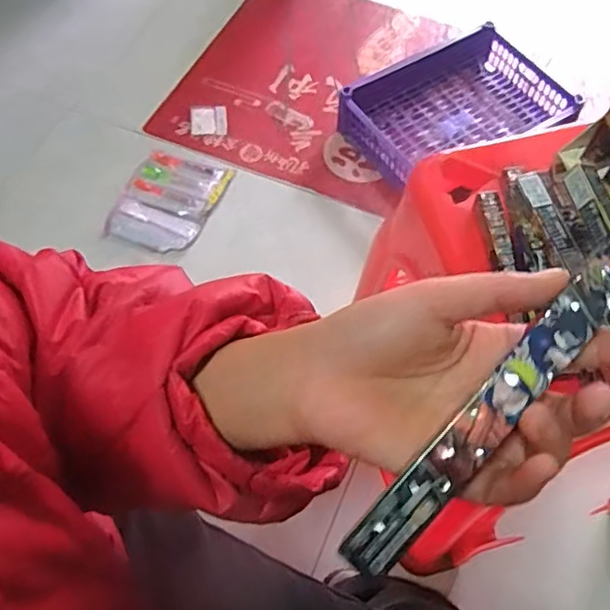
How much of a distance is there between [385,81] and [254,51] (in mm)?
338

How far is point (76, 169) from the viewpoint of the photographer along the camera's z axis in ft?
4.287

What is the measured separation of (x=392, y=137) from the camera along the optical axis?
1.225 meters

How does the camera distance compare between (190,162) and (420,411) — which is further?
(190,162)

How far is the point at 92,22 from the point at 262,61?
0.444 m

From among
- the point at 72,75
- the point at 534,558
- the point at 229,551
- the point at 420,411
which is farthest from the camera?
the point at 72,75

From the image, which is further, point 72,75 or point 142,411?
point 72,75

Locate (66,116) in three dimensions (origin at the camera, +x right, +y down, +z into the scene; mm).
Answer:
(-492, -391, 1280)

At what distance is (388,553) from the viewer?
208 millimetres

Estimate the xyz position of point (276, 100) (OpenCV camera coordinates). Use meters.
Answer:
(-0.060, -0.447, 1.305)

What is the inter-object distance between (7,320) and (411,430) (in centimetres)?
19.3

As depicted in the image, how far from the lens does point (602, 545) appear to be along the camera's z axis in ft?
2.700

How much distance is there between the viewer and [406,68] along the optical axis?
4.091 feet

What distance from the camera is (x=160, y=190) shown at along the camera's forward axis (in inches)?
45.58

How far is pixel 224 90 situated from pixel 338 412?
47.16 inches

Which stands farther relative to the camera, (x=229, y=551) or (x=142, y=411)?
(x=229, y=551)

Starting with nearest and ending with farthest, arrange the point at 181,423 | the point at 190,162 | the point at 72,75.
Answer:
1. the point at 181,423
2. the point at 190,162
3. the point at 72,75

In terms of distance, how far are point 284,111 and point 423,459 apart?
1.163 metres

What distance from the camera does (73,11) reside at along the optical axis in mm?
1501

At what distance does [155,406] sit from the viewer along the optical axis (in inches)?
10.64

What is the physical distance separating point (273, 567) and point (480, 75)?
113.1 centimetres

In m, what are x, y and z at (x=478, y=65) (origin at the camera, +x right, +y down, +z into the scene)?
(0.375, -0.515, 1.247)

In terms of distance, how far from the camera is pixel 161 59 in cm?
134.5
